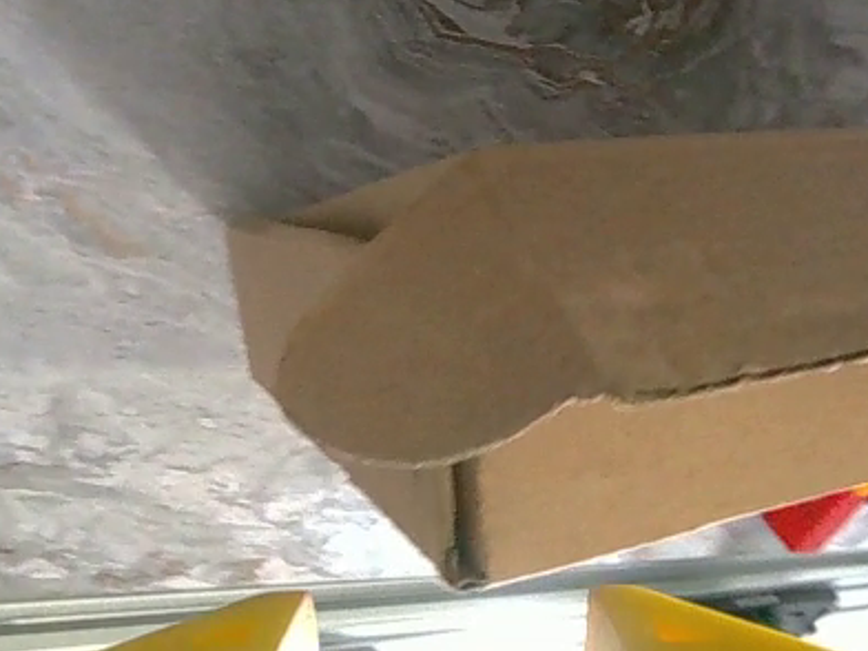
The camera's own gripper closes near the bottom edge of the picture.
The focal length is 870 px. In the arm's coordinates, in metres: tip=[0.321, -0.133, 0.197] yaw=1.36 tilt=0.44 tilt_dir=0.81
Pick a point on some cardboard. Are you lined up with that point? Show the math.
Cardboard: pixel (567, 350)
Going straight down, the gripper lands at: (353, 424)
Offset right in the picture ≈ 0.022 m
Offset up in the picture ≈ 0.019 m
Picture right, in the arm's axes = (cos(yaw), sin(yaw)) = (cos(1.36), sin(1.36)) = (0.209, 0.978)
Picture up, in the arm's axes = (-sin(yaw), cos(yaw)) = (-0.978, 0.209)
Move = offset right * picture right + offset up * picture up = 0.022 * (0.209, 0.978) + 0.019 * (-0.978, 0.209) = (-0.014, 0.025) m
Goal = tip + move = (0.321, -0.133) + (-0.014, 0.025) = (0.307, -0.108) m
Length of the move = sqrt((-0.014)^2 + 0.025^2) = 0.029 m
Lined up (within 0.02 m)? 0.029 >= 0.02, so no
